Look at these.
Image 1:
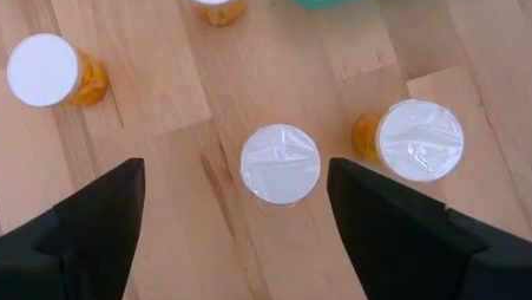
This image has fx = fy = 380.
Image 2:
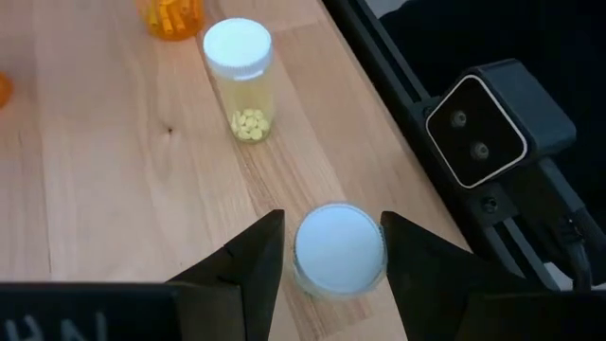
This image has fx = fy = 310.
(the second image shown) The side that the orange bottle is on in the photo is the left.
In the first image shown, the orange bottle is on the right.
